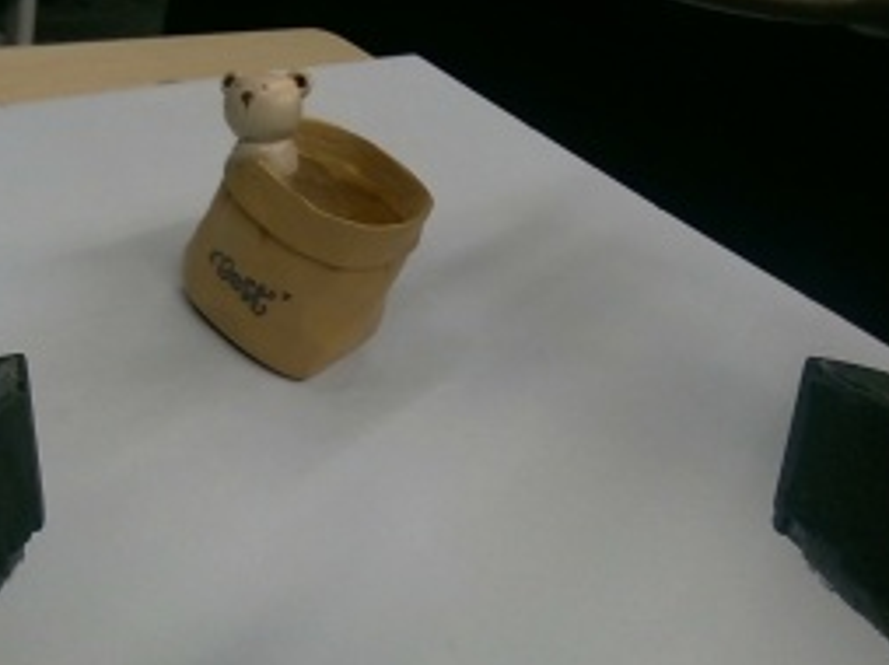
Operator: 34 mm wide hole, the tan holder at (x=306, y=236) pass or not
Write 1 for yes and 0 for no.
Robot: 0
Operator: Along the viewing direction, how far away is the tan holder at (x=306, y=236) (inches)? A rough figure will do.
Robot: 10
